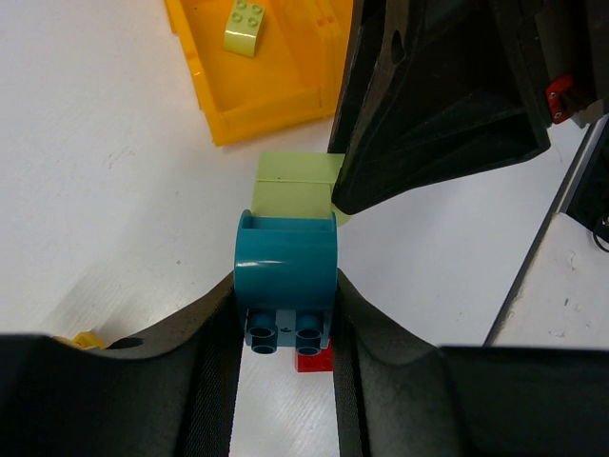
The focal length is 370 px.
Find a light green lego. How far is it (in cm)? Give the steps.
Location: (242, 30)
Edge pixels: (226, 23), (258, 31)
Size in pixels = sqrt((258 - 226)^2 + (31 - 23)^2) = 33 px
Physical size ≈ 3.3 cm
Depth = focal length * physical size / size in pixels = 370 * 3.3 / 33 = 37.0 cm
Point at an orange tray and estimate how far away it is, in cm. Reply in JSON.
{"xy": [297, 97], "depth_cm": 33.7}
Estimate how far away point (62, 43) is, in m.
0.357
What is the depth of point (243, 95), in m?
0.370
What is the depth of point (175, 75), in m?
0.367
